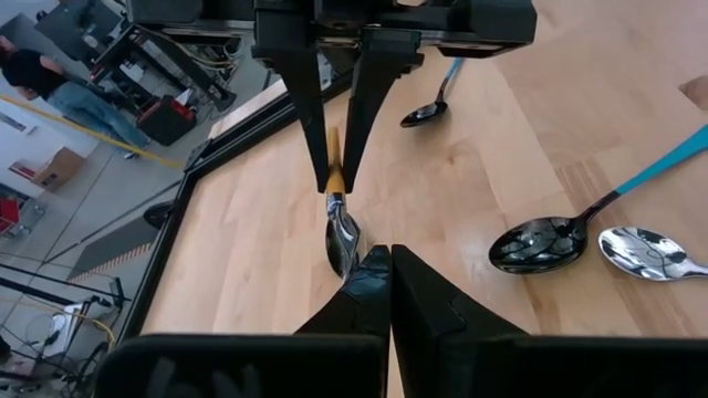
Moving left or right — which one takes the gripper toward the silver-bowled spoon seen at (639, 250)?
right
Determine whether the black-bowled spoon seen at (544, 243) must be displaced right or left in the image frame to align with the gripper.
left
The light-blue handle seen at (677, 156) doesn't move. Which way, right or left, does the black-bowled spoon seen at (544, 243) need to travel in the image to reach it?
right
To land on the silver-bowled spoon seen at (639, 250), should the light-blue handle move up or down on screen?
down
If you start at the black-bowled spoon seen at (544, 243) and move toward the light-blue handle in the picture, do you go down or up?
up
